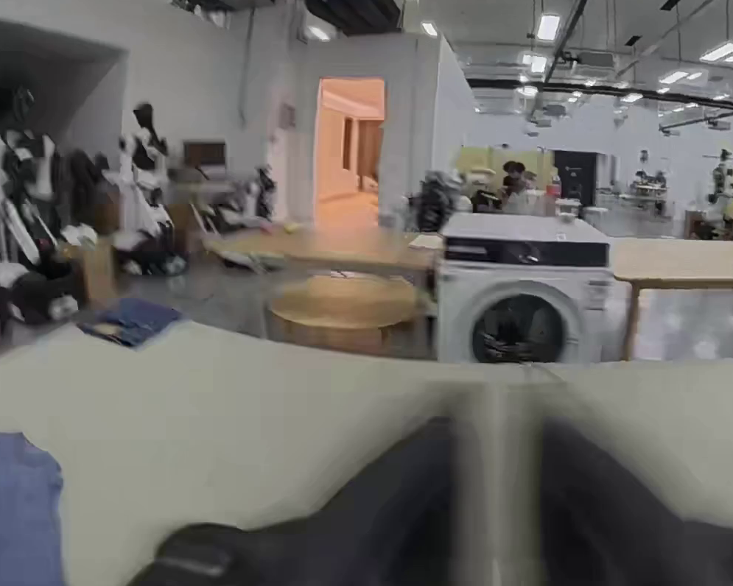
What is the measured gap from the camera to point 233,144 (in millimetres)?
6156

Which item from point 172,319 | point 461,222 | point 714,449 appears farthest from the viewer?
point 461,222

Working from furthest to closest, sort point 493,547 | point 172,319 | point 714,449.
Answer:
1. point 172,319
2. point 714,449
3. point 493,547

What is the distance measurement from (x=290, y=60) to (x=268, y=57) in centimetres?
45.1

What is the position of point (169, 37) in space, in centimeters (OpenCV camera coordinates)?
(-286.9, -306.7, 459.0)

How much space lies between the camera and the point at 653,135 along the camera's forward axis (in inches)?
247.72

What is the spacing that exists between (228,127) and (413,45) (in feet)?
10.38

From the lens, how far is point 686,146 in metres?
5.84

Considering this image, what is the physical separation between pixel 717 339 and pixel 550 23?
5936 mm

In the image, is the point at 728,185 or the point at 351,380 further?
the point at 728,185

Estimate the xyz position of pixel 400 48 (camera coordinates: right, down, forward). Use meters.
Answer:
(0.353, -3.759, 5.764)

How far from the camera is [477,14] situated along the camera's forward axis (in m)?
7.40

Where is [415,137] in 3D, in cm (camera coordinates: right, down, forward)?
(68.2, -236.2, 607.5)

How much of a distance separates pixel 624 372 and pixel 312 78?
21.908ft

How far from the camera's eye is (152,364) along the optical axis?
3.392 feet

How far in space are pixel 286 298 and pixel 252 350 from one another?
88.4 cm

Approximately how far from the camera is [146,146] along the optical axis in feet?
11.42

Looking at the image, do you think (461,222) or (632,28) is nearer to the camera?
(461,222)

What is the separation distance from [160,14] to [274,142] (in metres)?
2.56

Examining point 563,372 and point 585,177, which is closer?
point 563,372

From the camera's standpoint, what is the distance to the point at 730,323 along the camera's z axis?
93.74 inches

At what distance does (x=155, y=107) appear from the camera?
4716mm

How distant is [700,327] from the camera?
242.2 centimetres
